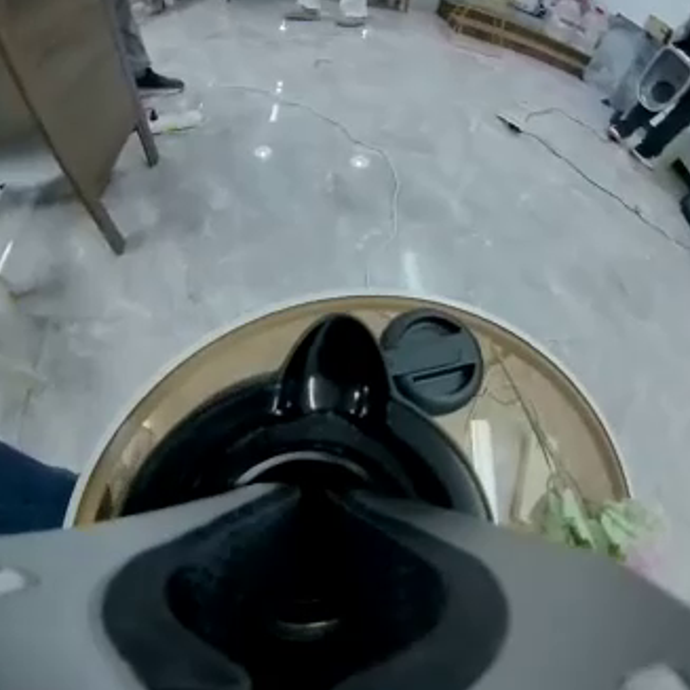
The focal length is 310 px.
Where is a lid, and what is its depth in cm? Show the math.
Location: (431, 357)
Edges: (418, 310), (452, 412)
Size in the image = √((452 − 418)² + (412 − 310)²) = 108 px
Real size ≈ 8.6 cm
Depth = focal length × real size / size in the image = 310 × 8.6 / 108 = 24.7 cm
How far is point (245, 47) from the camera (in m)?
1.52
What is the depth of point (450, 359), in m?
0.24
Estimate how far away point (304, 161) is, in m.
1.08
